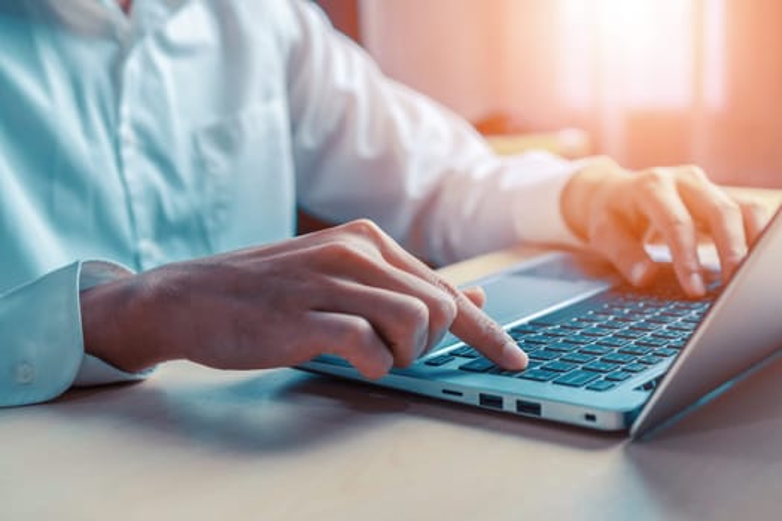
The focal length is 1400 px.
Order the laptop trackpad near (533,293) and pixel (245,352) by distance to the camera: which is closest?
Pixel (245,352).
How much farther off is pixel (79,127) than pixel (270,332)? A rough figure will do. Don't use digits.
Thirty-five centimetres.
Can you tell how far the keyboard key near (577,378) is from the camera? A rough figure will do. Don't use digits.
Sixty-three centimetres.
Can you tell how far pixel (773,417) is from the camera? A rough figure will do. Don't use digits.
Sixty-three centimetres.
